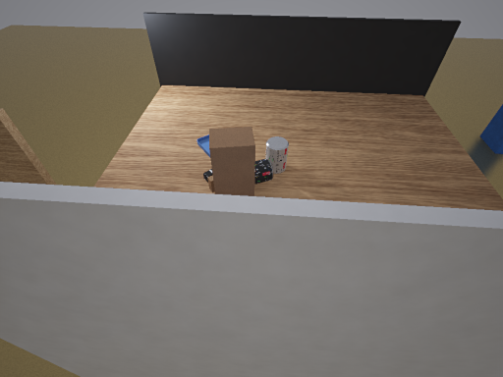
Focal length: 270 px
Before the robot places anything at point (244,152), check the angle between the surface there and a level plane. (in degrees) about 90 degrees
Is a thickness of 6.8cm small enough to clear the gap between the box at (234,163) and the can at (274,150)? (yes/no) yes
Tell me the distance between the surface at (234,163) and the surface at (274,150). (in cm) about 24.1cm
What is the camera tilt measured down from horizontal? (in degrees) about 45 degrees
